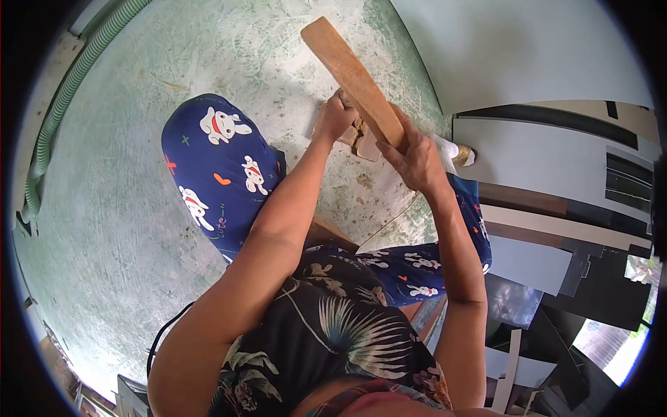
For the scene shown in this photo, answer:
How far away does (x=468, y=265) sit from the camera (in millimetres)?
282

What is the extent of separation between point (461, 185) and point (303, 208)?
1.474 ft

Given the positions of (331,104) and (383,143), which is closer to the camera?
(383,143)

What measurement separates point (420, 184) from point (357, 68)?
0.605 feet

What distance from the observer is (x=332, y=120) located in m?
0.378

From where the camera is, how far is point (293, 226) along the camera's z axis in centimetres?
30.8

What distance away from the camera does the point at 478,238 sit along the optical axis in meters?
0.459

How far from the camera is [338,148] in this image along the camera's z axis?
61.5 cm

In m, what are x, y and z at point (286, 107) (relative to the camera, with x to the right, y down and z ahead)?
(-0.153, -0.288, 0.546)

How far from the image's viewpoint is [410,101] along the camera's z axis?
0.641 meters

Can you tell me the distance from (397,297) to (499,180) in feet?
1.965

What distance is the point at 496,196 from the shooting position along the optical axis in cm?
67.8

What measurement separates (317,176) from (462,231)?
25.0cm

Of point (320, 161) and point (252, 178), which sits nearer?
point (252, 178)

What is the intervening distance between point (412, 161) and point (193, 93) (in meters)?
0.603

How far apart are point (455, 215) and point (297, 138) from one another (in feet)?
1.514

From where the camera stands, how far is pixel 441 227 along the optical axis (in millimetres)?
304

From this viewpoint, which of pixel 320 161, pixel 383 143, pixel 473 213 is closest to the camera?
pixel 383 143

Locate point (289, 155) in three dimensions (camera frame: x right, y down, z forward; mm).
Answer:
(-144, -154, 583)

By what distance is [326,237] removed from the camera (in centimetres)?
54.0

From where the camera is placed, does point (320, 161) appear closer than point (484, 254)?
Yes

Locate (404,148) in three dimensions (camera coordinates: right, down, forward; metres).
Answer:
(0.095, -0.091, 0.301)

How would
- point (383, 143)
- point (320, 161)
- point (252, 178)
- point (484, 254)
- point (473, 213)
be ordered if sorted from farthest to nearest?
point (473, 213)
point (484, 254)
point (320, 161)
point (383, 143)
point (252, 178)
